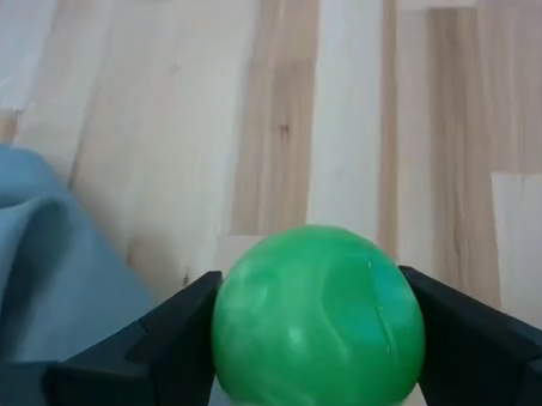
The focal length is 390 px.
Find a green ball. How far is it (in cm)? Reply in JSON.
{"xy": [317, 314], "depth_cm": 7.1}
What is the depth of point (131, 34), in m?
0.25
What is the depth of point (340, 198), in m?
0.19
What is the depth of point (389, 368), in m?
0.07
